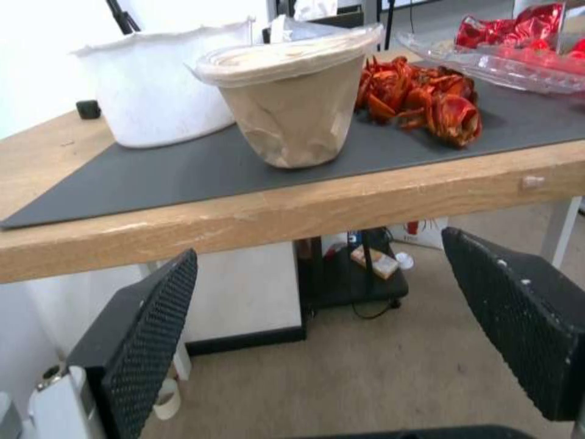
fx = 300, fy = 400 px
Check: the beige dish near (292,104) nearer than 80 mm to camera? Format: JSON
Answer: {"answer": false}
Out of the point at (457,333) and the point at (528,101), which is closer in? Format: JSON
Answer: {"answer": "point at (528,101)"}
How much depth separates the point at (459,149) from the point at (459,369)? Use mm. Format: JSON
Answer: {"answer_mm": 724}
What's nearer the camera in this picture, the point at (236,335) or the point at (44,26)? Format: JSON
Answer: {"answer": "point at (44,26)"}
